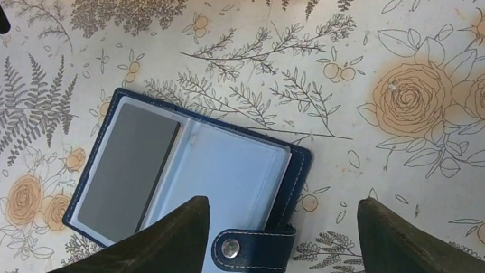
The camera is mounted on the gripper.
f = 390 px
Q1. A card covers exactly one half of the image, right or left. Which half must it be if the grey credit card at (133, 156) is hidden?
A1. left

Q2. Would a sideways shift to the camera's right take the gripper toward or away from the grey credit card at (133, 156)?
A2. away from

